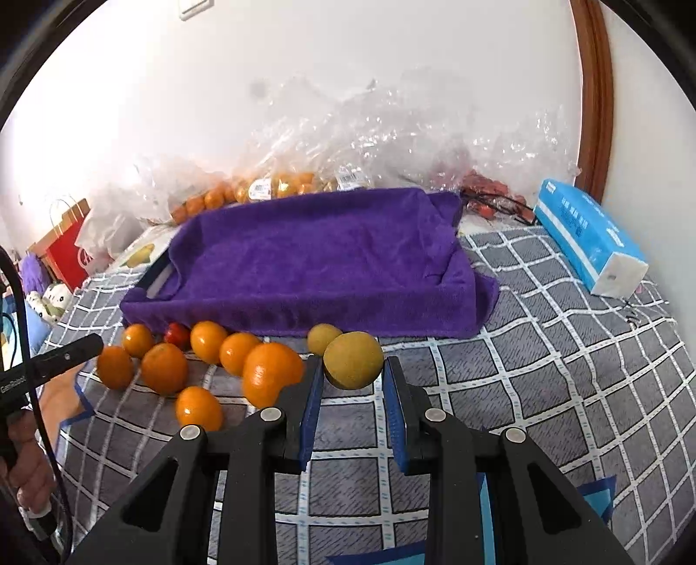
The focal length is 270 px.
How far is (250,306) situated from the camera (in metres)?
0.186

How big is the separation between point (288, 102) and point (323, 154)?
11.1 centimetres

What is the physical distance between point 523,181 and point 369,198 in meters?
0.263

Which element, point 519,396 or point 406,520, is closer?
point 406,520

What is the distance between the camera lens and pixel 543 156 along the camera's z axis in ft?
1.021

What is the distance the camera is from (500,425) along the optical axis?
127 millimetres

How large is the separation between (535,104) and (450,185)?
0.992 ft

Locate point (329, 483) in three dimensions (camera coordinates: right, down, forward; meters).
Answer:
(-0.013, 0.099, 0.116)

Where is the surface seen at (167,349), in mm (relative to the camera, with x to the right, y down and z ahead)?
(-143, 41, 167)

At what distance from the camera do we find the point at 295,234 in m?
0.322

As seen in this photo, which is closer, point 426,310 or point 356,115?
point 426,310

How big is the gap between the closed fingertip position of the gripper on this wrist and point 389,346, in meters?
0.063

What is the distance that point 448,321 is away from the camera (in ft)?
0.590

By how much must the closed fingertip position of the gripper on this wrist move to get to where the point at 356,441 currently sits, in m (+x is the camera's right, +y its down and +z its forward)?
(0.001, 0.045, 0.005)

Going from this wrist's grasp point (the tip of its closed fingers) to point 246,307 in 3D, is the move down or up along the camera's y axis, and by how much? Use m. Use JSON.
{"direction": "up", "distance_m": 0.028}

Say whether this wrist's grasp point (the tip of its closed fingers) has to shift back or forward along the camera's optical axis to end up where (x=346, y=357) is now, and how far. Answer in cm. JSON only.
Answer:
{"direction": "back", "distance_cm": 2.2}

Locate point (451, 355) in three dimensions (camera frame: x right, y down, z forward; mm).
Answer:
(68, 41, 173)

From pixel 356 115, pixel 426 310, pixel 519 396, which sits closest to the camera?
pixel 519 396

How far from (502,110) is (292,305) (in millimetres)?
506

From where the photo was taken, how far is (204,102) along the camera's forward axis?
1.271ft

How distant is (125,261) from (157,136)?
33.9 centimetres

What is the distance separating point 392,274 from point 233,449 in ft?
0.670

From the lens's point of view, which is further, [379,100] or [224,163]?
[224,163]

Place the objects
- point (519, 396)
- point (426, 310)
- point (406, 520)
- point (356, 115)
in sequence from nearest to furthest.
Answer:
point (406, 520) → point (519, 396) → point (426, 310) → point (356, 115)

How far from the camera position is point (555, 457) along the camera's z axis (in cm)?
10.0

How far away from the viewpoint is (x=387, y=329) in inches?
7.41

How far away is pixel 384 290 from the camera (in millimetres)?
178
